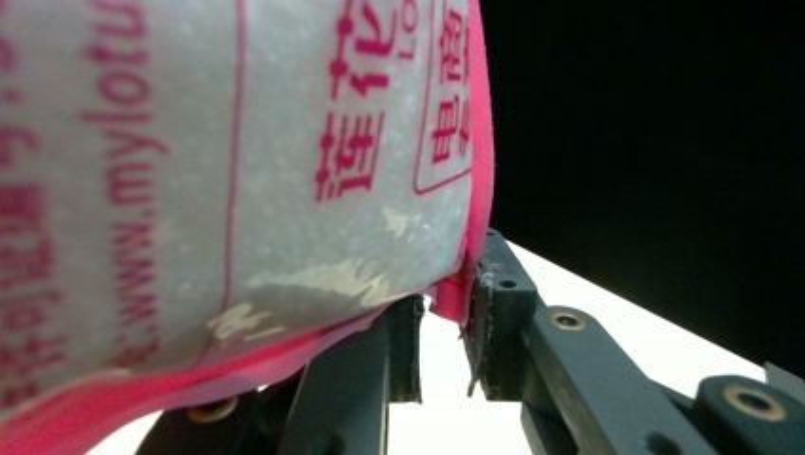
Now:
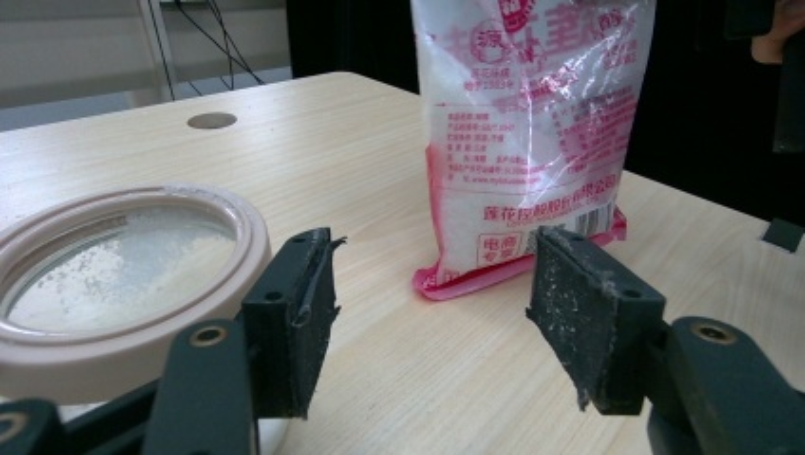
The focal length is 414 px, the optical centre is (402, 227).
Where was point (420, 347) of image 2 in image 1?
out of view
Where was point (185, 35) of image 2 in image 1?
hidden
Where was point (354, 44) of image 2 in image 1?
hidden
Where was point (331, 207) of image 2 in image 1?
hidden
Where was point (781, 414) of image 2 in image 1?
on the gripper
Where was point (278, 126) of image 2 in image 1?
hidden
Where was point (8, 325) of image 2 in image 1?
out of view
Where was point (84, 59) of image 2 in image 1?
out of view
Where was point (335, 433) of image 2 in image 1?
out of view
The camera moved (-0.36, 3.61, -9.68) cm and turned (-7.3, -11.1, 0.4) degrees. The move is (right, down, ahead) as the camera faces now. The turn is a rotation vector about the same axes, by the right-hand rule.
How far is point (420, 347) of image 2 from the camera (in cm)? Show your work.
Same point in image 1: out of view, so can't triangulate
Estimated depth ~ 21.2 cm
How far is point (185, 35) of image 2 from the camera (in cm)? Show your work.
Same point in image 1: hidden, so can't triangulate
Estimated depth ~ 137.3 cm
